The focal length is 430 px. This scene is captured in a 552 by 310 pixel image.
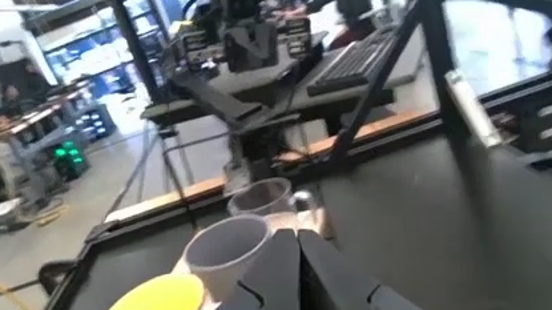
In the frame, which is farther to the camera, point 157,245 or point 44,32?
point 44,32

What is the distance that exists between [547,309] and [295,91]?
0.84 m

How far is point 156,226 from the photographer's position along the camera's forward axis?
2.686 ft

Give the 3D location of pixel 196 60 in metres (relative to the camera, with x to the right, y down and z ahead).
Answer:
(-0.111, -0.129, 0.594)

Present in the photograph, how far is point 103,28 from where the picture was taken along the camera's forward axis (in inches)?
200.36

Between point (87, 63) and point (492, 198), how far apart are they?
5293mm

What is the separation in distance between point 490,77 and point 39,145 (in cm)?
428.4

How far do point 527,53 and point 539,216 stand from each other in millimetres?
3555

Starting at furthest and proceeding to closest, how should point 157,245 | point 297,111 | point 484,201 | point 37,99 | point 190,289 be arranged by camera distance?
point 37,99 → point 297,111 → point 157,245 → point 484,201 → point 190,289

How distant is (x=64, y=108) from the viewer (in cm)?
491.7

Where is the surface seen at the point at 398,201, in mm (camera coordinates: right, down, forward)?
(175, 68, 623)

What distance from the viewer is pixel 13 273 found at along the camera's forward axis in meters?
2.94

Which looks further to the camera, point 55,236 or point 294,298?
point 55,236

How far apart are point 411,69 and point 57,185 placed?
15.077 ft

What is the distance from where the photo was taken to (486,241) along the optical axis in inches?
19.12

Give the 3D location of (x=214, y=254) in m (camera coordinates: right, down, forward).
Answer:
(-0.062, 0.100, 0.422)

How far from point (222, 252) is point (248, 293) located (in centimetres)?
36.4

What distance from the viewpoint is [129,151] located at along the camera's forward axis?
16.482ft

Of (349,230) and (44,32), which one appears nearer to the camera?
(349,230)

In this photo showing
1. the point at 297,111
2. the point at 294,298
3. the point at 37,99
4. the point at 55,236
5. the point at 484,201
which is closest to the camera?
the point at 294,298

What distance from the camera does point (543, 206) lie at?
511 millimetres

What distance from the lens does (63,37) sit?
196.00 inches

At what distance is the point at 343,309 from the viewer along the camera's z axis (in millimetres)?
65
